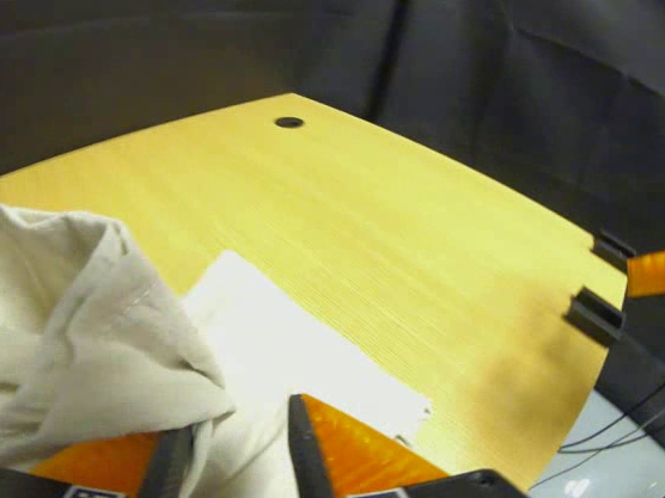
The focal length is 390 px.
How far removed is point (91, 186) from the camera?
427 mm

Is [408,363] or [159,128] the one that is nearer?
[408,363]

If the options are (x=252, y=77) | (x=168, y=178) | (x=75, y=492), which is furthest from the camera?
(x=252, y=77)

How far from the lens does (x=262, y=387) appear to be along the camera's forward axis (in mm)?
262

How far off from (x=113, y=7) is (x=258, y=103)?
40.1 cm

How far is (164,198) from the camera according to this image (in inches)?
17.17

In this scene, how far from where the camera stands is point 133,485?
0.230 feet

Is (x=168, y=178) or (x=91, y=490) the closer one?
(x=91, y=490)

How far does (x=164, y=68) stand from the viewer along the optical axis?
49.3cm

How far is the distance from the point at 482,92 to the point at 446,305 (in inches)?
29.28

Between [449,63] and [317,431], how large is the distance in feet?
3.28

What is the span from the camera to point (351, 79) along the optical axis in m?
0.85

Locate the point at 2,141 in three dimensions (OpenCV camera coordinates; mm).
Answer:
(-442, -166, 359)

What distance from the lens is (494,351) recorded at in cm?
35.1

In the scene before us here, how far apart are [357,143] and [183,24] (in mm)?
373

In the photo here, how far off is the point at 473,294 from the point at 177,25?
57.7 centimetres

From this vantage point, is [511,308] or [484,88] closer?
[511,308]

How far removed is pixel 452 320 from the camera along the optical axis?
37.5 centimetres

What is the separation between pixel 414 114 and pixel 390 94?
0.292ft

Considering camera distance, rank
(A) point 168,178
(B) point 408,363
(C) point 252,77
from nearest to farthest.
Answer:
(B) point 408,363
(A) point 168,178
(C) point 252,77

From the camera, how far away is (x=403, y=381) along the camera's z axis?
307 millimetres

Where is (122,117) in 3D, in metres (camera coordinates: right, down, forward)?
(-0.324, -0.238, 0.504)

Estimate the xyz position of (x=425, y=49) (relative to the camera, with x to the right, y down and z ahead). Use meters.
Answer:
(0.271, -0.569, 0.850)
